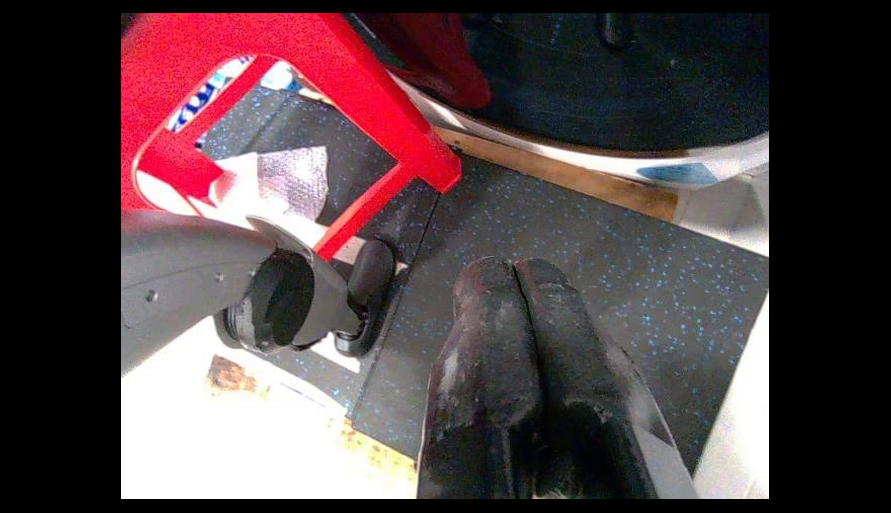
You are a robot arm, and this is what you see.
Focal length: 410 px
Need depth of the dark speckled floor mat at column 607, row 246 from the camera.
Roughly 60.5 cm.

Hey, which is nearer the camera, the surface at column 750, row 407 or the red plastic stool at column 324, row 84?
The red plastic stool at column 324, row 84 is nearer the lens.

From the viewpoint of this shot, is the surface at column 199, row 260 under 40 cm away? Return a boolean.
true

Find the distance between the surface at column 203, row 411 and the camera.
It's roughly 73.7 cm from the lens.

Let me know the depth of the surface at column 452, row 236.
About 64.5 cm from the camera.

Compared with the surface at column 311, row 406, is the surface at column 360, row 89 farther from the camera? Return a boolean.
false

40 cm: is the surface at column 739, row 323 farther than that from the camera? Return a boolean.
true

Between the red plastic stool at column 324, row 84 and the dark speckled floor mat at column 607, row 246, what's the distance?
Around 44.9 cm, point to point.

